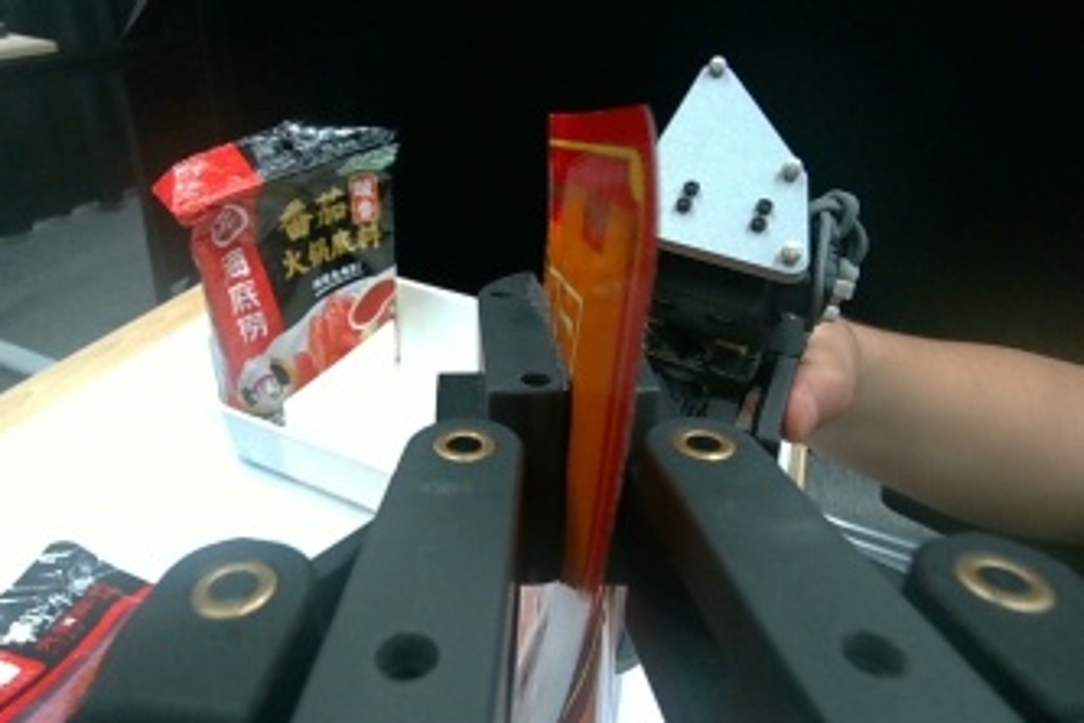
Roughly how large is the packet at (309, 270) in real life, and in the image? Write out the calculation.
True span ≈ 15.2 cm
Endpoints: (264, 132), (338, 358)
Span in pixels = √((338 - 264)² + (358 - 132)²) = 238 px
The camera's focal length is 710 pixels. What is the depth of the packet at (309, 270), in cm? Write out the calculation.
Distance from the camera = focal length × true span / span in pixels = 710 × 15.2 / 238 = 45.3 cm
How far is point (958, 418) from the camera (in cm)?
34.8
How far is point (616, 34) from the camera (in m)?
0.873
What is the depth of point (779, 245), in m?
0.197
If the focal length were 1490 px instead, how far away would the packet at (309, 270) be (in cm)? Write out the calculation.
Distance from the camera = focal length × true span / span in pixels = 1490 × 15.2 / 238 = 95.2 cm
